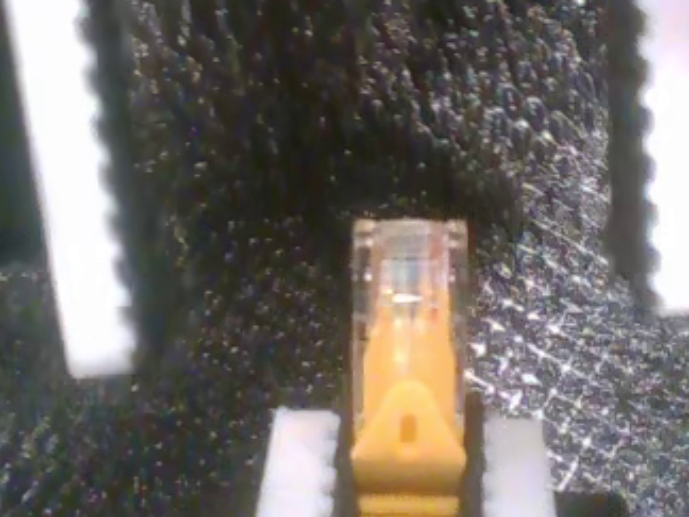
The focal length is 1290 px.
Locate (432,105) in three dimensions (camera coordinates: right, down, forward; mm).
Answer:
(30, -51, 432)

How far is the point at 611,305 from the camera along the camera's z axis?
1.423 ft

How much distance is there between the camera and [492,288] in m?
0.435

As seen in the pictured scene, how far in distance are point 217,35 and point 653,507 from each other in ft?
0.704

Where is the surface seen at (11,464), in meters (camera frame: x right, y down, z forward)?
(-0.110, 0.068, 0.447)

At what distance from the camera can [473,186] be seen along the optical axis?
1.421 ft

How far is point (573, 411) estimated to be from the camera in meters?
0.436

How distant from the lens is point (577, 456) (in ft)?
1.432

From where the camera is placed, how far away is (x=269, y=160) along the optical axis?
0.436m

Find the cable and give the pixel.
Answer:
(405, 407)

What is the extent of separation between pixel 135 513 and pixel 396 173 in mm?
143

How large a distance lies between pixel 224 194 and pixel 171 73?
0.044m

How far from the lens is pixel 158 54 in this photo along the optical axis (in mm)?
435

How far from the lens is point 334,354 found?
438mm

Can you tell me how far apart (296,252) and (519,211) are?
3.01 inches
